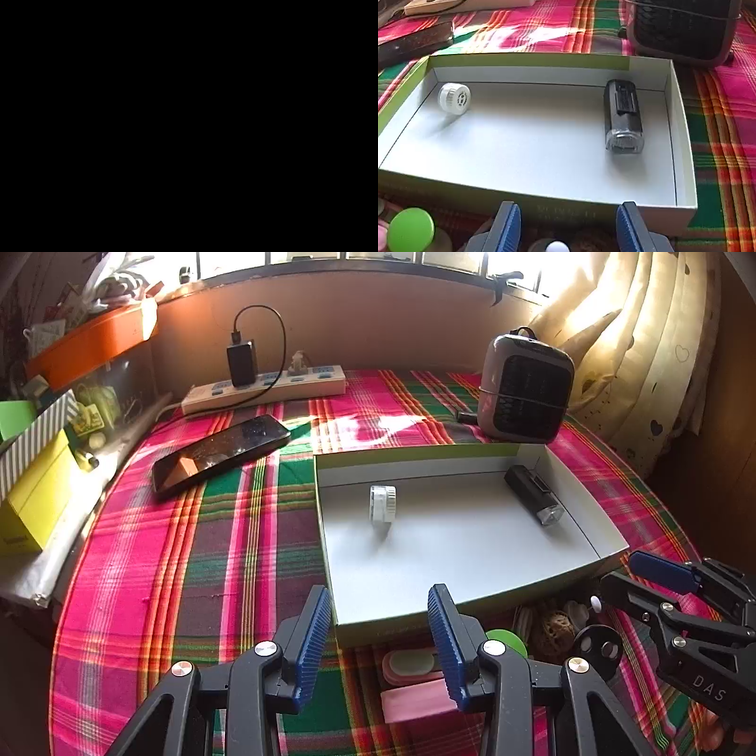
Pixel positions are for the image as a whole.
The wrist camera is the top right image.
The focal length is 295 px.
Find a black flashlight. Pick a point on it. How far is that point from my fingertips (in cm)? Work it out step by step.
Where the fingertips would meet: pixel (568, 216), depth ≈ 12.9 cm
Black flashlight: pixel (623, 115), depth ≈ 21.2 cm
Ahead = object depth - fingertip depth = 21.2 - 12.9 = 8.3 cm
Right of the fingertips ≈ 4.1 cm
Down from the fingertips ≈ -5.1 cm
Distance = sqrt(ahead^2 + right^2 + down^2) = sqrt(8.3^2 + 4.1^2 + (-5.1)^2) = 10.6 cm
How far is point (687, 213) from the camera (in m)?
0.145
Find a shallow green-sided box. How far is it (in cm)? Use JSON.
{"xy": [682, 140], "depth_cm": 18.6}
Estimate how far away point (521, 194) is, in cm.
15.4
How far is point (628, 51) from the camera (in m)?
0.316
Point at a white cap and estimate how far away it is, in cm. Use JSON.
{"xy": [453, 97], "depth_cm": 23.8}
